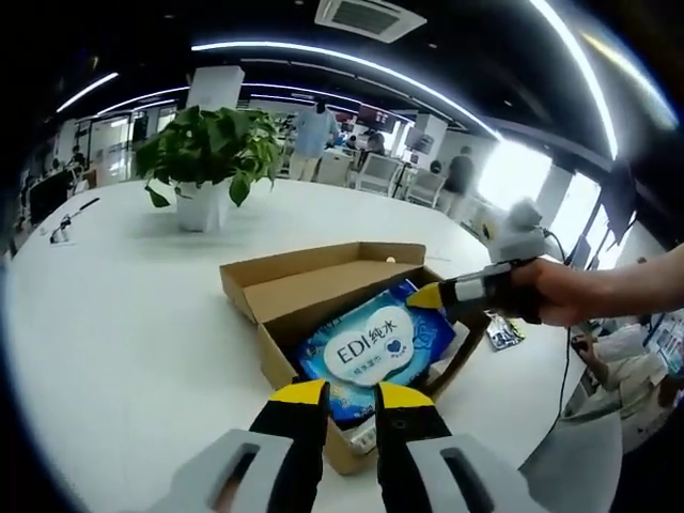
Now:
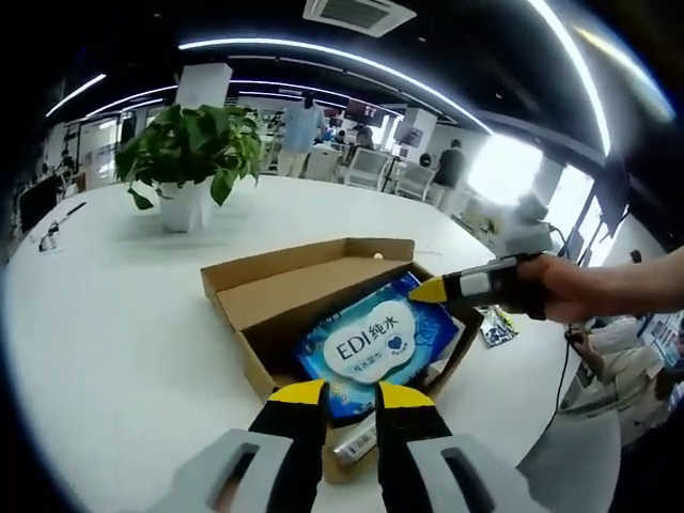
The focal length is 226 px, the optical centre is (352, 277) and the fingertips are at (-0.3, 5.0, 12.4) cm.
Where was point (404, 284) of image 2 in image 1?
[402, 290]
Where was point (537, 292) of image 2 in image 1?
[531, 297]
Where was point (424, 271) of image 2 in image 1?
[435, 276]
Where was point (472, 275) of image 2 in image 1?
[468, 281]
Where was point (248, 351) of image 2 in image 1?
[269, 343]
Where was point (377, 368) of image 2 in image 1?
[377, 370]
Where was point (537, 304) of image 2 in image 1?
[532, 308]
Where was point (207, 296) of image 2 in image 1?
[226, 293]
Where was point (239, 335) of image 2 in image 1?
[262, 327]
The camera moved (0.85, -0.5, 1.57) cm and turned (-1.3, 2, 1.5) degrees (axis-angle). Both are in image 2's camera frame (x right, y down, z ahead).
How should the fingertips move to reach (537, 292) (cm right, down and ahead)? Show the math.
In image 1: (531, 297)
Lens distortion: too large to triangulate
Depth ≈ 17.3 cm
Right of the camera ≈ 18.8 cm
Down from the camera ≈ 1.5 cm
From the fingertips = (right, down, depth) − fingertips = (18.8, 1.5, 17.3) − (-0.3, 5.0, 12.4) = (19.1, -3.5, 4.9) cm
Would closing now pinch that exact spot? no
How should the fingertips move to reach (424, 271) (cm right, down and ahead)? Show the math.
In image 1: (435, 276)
Lens distortion: small
With the camera's turn undone = (435, 276) rotated by (1.3, -2, -1.5) degrees = (426, 269)
Disparity in x = 426 − 424 = 2 px, too small to triangulate
Depth ≈ 35.5 cm
Right of the camera ≈ 11.8 cm
Down from the camera ≈ -0.9 cm
From the fingertips = (right, down, depth) − fingertips = (11.8, -0.9, 35.5) − (-0.3, 5.0, 12.4) = (12.1, -5.9, 23.1) cm
Would closing now pinch that exact spot? no
